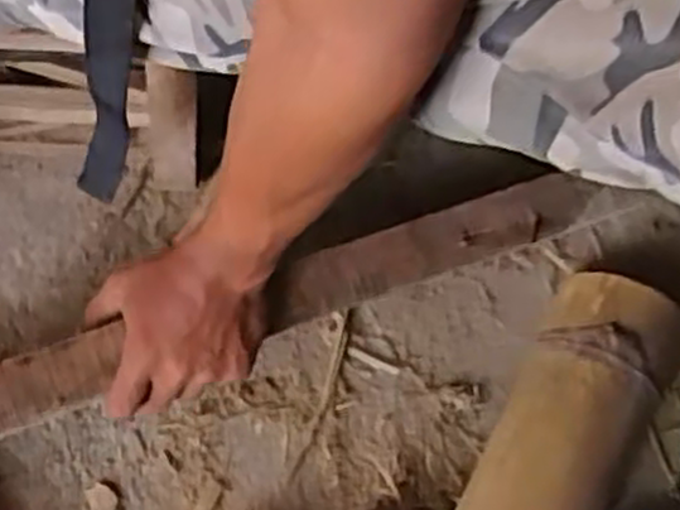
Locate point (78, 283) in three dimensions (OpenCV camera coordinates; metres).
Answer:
(-0.200, 0.021, 0.713)

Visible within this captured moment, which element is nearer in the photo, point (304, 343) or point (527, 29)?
point (527, 29)

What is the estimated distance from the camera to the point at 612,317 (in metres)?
0.717

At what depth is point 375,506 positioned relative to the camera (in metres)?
0.692

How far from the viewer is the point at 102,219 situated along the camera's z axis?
2.402ft

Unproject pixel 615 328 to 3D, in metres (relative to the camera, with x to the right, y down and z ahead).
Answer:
(0.182, 0.053, 0.707)

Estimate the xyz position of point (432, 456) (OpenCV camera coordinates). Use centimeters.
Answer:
(6.3, 14.6, 70.9)

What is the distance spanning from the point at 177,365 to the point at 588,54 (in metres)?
0.316

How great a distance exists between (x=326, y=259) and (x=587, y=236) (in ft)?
0.739

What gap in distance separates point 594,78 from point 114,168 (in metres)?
0.257

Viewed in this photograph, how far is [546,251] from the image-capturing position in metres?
0.774

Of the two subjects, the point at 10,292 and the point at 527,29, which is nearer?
the point at 527,29

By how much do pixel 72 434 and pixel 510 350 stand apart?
0.330 m

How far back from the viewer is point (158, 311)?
59.0cm

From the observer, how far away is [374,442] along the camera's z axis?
708 millimetres

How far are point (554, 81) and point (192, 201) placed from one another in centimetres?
40.1

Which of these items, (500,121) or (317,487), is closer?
(500,121)

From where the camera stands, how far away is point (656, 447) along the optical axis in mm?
740

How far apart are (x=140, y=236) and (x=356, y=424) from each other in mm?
218

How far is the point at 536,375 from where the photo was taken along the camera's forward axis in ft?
2.330

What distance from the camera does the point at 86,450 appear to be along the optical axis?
2.209 ft
